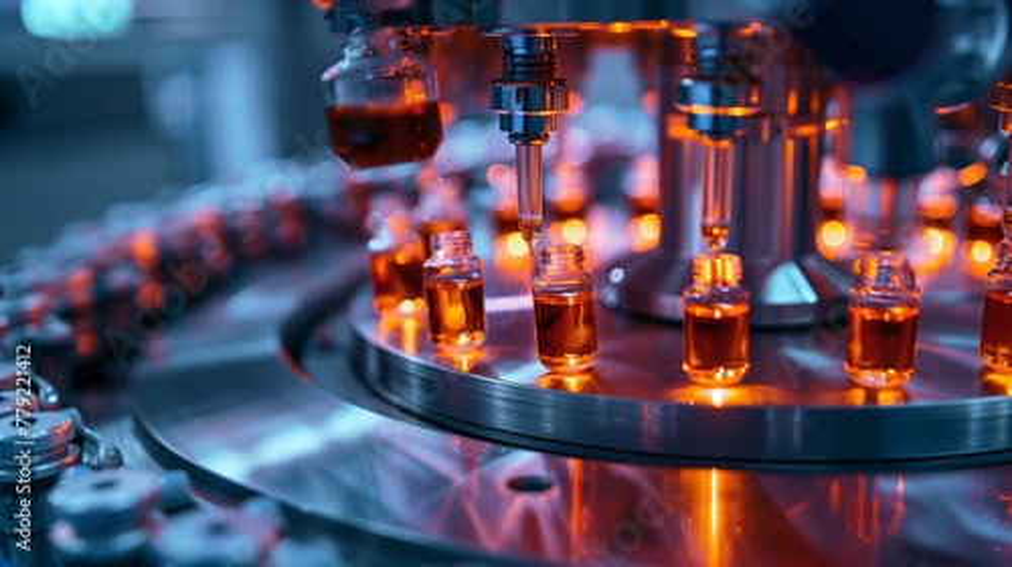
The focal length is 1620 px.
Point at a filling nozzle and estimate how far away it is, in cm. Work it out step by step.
Location: (529, 114)
Opposite edges: (529, 33), (531, 252)
Size in pixels = √((531 - 529)² + (252 - 33)²) = 219 px
True size ≈ 7.1 cm
Depth = focal length × true size / size in pixels = 1620 × 7.1 / 219 = 52.5 cm
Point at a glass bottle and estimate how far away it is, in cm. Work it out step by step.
Location: (381, 100)
Opposite edges: (371, 29), (391, 163)
Size in pixels = √((391 - 371)² + (163 - 29)²) = 135 px
True size ≈ 4.6 cm
Depth = focal length × true size / size in pixels = 1620 × 4.6 / 135 = 55.2 cm
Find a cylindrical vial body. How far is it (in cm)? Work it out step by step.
Location: (883, 320)
Opposite edges: (879, 385), (887, 252)
Size in pixels = √((887 - 879)² + (385 - 252)²) = 133 px
True size ≈ 4.4 cm
Depth = focal length × true size / size in pixels = 1620 × 4.4 / 133 = 53.6 cm
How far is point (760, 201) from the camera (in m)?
0.605
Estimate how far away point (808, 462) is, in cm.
51.9
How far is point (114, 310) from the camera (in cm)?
67.7
